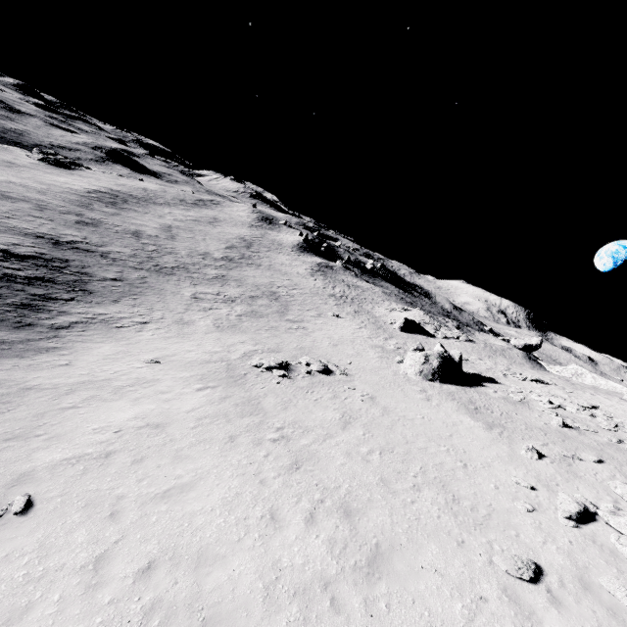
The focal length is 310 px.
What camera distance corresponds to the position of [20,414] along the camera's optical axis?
1186 centimetres

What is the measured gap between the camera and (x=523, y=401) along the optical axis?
22.5 metres

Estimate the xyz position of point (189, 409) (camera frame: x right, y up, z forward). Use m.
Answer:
(-5.73, -4.46, 14.48)

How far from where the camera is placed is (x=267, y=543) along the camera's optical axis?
322 inches

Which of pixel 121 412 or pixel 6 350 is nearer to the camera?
pixel 121 412

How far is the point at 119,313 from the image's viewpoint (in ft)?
85.0

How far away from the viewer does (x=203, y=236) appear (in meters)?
71.6

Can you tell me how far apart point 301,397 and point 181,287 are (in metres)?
27.2

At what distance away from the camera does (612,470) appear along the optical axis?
13.6 metres

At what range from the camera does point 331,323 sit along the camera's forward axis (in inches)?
1686

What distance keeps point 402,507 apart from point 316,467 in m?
3.14

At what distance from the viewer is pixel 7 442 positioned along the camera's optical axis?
34.1 ft

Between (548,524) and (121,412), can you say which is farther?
(121,412)

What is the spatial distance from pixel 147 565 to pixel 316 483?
17.1ft

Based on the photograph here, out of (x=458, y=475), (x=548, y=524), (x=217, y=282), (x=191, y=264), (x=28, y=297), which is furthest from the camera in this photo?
(x=191, y=264)

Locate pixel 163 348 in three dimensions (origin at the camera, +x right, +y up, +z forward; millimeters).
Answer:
(-10478, -2423, 21844)

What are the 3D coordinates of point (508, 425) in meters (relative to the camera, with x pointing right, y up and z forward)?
(10.87, -6.24, 17.44)

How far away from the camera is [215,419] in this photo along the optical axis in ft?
45.9

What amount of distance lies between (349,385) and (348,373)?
2511 millimetres

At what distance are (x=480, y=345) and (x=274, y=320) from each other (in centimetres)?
3063

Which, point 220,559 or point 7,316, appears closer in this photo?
point 220,559

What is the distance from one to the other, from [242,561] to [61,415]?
31.8 feet

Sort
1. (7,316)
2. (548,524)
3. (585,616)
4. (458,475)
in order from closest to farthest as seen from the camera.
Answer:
(585,616)
(548,524)
(458,475)
(7,316)
